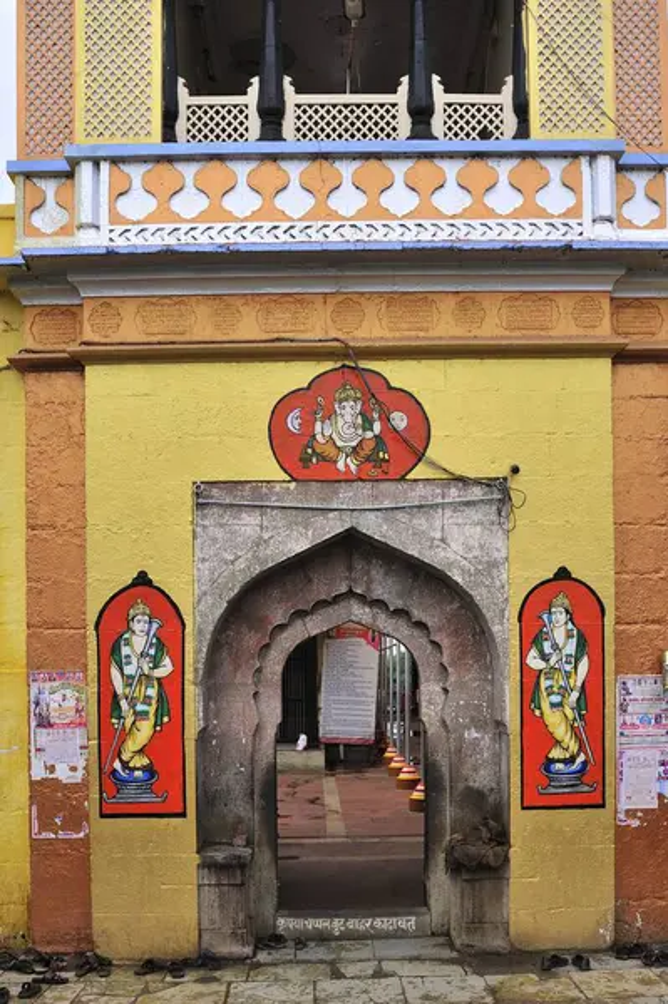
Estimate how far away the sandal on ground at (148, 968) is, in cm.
669.9
